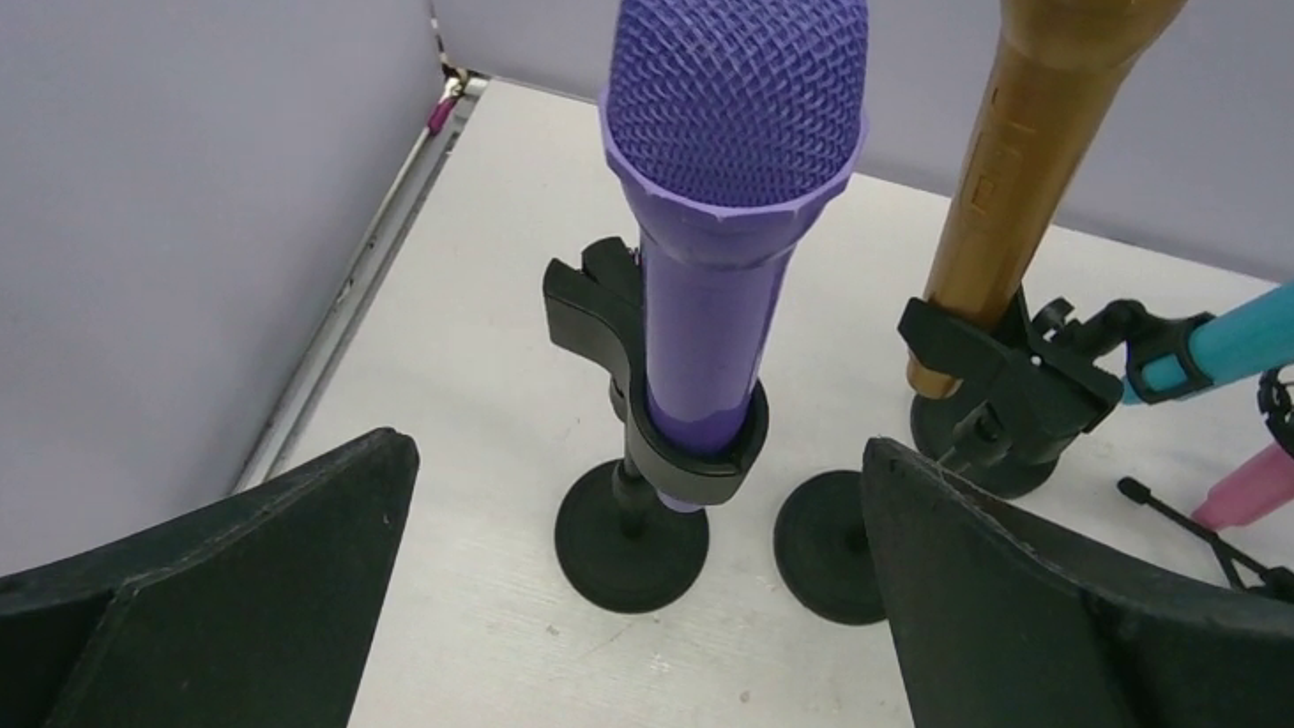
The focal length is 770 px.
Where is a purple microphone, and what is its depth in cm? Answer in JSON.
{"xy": [729, 105], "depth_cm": 11.9}
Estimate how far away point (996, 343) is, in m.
0.293
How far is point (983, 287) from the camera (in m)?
0.282
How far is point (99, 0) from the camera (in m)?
0.370
